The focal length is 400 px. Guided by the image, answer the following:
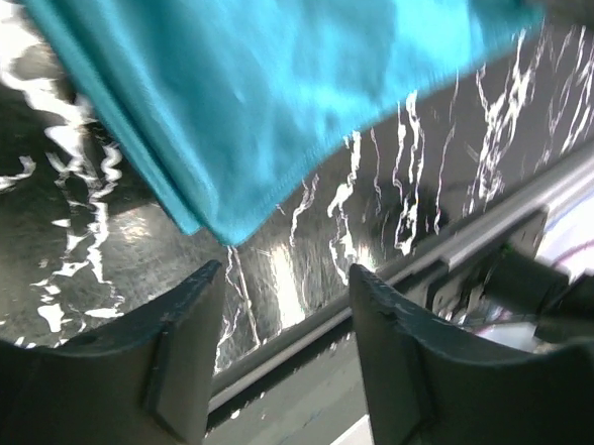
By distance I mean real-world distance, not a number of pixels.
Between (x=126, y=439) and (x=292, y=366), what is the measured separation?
0.227 m

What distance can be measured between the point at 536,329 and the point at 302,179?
0.913 feet

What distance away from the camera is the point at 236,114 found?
0.553ft

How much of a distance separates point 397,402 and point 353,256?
19.2 cm

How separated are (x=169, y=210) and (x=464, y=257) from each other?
0.985ft

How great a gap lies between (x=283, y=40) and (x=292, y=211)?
89 millimetres

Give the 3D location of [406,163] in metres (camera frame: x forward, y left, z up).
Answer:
(0.267, -0.074, 0.040)

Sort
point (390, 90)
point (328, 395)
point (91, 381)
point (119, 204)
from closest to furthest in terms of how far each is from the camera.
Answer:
point (91, 381) → point (119, 204) → point (390, 90) → point (328, 395)

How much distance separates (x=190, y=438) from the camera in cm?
9.8

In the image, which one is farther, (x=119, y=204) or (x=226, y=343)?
(x=226, y=343)

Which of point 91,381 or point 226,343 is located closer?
point 91,381

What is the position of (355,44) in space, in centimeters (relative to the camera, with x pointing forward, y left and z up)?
(19.3, -2.9, 8.8)

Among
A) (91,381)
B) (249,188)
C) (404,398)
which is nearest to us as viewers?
(91,381)

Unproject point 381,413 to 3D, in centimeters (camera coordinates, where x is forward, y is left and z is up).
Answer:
(9.5, -2.0, -4.6)

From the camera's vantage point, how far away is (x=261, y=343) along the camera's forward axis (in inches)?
9.82

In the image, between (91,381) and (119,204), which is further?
(119,204)

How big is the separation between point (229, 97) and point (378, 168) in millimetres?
119

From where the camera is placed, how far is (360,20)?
0.189 metres

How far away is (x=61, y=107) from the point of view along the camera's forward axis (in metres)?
0.136

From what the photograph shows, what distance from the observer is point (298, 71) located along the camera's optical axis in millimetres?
181

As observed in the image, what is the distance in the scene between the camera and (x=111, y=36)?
5.17 inches

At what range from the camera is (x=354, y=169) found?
23.8 cm

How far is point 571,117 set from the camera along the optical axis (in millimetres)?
401
